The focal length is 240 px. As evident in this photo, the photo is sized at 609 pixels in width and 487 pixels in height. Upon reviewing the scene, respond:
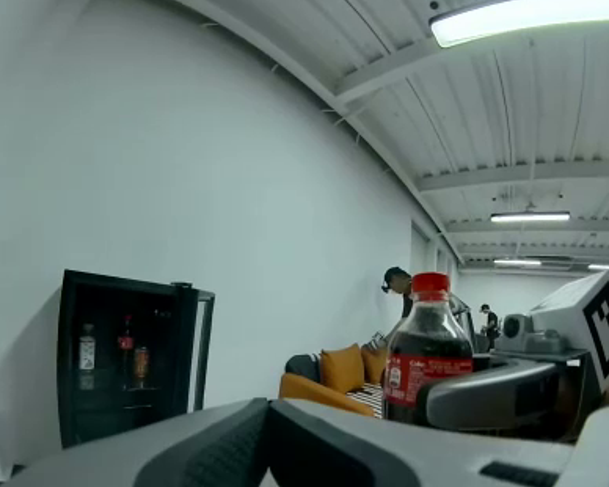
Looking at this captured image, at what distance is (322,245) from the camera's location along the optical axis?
1.88 metres

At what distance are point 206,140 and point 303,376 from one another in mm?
1586

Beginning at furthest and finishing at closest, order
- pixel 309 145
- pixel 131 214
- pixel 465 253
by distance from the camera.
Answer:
pixel 465 253
pixel 309 145
pixel 131 214

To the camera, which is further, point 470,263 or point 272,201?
point 470,263

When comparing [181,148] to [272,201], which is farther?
[272,201]

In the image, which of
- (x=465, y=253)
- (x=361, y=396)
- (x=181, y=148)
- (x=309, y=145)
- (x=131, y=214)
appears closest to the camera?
(x=131, y=214)

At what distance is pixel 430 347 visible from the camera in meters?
0.14

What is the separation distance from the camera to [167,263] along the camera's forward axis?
3.245ft

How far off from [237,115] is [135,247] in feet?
3.33

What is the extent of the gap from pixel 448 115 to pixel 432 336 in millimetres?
2794

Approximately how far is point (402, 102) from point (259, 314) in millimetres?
2309

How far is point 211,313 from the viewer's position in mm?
1001

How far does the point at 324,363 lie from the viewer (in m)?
1.51

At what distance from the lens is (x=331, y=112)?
221.9cm

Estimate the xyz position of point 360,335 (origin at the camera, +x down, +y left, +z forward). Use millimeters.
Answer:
(893, -573, 2229)

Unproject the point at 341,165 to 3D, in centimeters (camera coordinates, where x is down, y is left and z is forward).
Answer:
(-72.1, -34.5, 221.4)

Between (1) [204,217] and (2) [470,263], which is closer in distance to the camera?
(1) [204,217]

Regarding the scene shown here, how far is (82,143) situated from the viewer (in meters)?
0.74

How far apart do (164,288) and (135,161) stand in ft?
2.25

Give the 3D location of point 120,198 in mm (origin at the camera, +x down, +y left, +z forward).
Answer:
(-227, 785, 857)

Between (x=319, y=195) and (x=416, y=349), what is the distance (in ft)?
5.97

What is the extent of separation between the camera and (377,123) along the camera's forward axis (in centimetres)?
248.5

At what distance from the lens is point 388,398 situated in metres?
0.15
